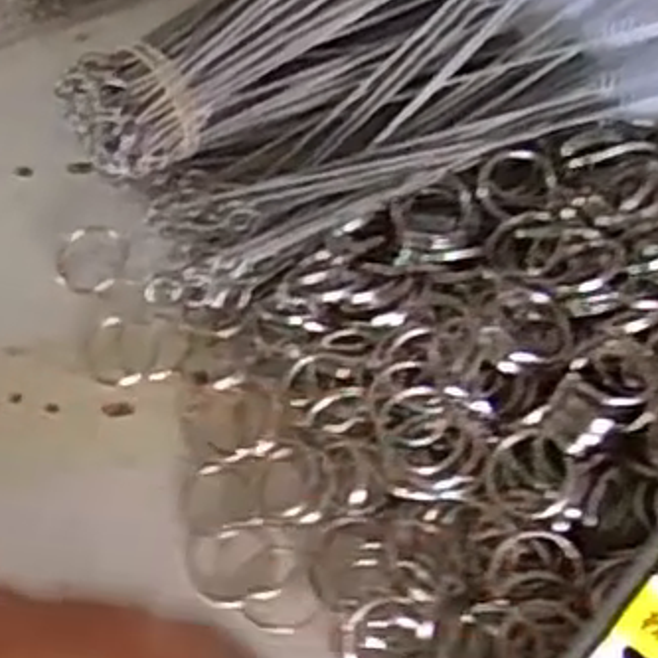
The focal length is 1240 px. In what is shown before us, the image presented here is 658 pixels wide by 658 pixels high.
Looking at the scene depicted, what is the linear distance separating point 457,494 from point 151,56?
0.17m

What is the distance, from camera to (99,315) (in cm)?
39.6

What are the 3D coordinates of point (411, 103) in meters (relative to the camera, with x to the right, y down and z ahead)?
(0.027, -0.074, 0.414)

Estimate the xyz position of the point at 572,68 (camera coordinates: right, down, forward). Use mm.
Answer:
(77, -84, 410)

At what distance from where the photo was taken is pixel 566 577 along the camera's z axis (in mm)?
349

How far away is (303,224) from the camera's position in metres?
0.39

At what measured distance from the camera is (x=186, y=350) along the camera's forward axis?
0.39 m

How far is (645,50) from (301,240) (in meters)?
0.12

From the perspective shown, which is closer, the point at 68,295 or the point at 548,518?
the point at 548,518

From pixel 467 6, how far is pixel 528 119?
0.167ft

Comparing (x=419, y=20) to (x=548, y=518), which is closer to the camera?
(x=548, y=518)

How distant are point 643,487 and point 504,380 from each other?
47 mm

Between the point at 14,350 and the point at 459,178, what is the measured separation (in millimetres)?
152

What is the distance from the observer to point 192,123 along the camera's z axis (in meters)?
0.41

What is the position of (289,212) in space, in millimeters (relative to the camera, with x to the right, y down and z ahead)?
(-13, -37, 396)

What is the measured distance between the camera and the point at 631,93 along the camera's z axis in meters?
0.40

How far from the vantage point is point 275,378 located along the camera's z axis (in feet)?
1.25

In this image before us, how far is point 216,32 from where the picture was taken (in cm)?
40.4

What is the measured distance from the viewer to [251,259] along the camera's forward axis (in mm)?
393

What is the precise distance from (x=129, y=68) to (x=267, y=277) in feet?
0.27

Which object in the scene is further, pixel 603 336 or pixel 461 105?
pixel 461 105
